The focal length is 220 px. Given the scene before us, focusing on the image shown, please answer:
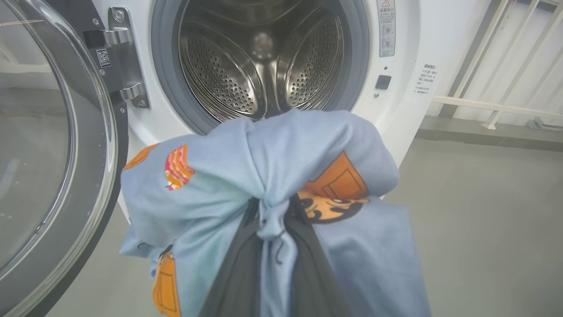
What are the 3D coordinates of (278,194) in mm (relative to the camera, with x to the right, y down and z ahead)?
(-1, 16, 86)

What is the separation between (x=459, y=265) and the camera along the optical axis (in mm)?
584

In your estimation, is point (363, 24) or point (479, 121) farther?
point (479, 121)

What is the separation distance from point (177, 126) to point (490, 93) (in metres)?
1.68

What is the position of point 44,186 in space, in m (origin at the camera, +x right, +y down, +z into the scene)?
(-0.234, 0.031, 0.206)

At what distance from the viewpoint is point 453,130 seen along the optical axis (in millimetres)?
1263

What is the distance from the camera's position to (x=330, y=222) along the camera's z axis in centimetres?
9.0

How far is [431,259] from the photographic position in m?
0.59

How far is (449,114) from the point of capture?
1.42 meters

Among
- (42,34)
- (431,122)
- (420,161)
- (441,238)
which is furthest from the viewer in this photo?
(431,122)

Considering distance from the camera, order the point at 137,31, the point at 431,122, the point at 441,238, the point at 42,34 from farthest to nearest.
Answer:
the point at 431,122
the point at 441,238
the point at 137,31
the point at 42,34

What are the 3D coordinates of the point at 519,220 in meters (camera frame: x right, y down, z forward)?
(0.885, 0.246, 0.763)

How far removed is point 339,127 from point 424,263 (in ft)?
2.23

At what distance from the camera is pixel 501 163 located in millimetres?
1114

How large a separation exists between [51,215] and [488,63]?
1.80 metres

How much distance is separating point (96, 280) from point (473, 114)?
197.0 centimetres

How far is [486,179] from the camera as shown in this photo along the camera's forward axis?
38.15 inches

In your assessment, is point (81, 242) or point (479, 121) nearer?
point (81, 242)

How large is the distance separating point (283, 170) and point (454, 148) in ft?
4.88

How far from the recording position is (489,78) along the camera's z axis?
1193mm

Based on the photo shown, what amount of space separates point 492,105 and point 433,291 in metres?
1.33

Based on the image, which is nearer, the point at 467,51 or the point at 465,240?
the point at 465,240

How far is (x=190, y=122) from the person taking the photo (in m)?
0.36
